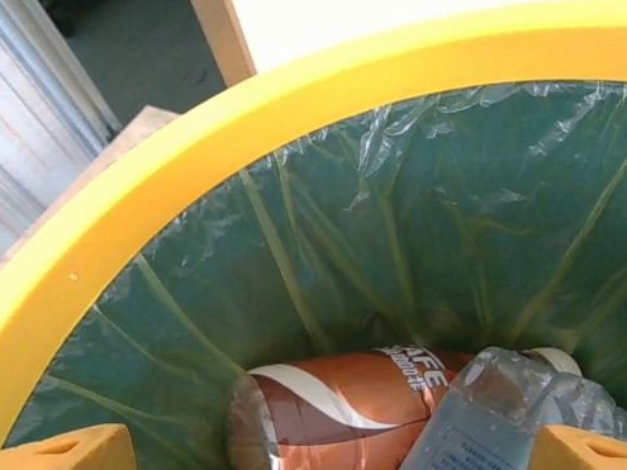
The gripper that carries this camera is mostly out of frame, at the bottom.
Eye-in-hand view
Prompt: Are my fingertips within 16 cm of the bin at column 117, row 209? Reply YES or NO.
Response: YES

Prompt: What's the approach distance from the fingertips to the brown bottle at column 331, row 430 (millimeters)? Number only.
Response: 52

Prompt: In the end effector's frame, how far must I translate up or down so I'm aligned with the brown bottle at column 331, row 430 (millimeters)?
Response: down: 47

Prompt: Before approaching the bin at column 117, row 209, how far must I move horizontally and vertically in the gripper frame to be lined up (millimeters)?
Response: left: 57 and up: 27

